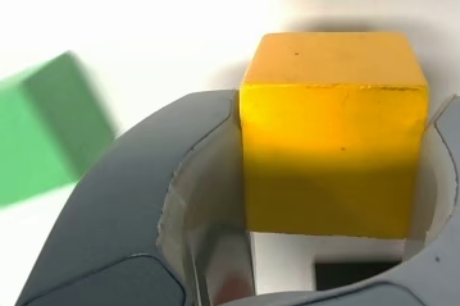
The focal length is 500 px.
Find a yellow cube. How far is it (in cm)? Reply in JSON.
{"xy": [333, 103], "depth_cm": 10.1}
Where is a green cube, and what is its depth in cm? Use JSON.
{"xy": [31, 132], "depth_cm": 16.7}
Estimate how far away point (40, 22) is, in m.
0.190
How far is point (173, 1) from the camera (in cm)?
18.1
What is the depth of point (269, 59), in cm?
11.6
